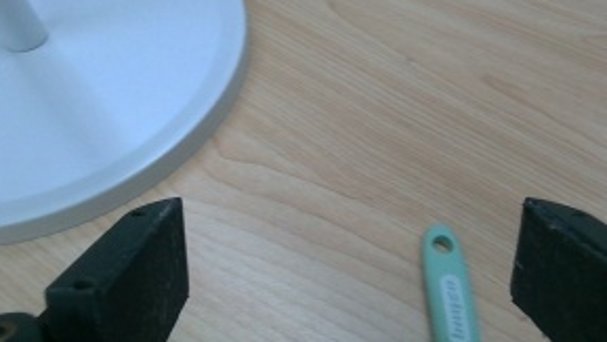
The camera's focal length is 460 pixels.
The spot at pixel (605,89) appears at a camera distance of twenty-one centimetres.
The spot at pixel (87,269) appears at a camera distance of seven centimetres.
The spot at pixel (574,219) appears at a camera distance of nine centimetres.
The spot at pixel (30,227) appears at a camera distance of seventeen centimetres.
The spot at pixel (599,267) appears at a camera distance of seven centimetres.
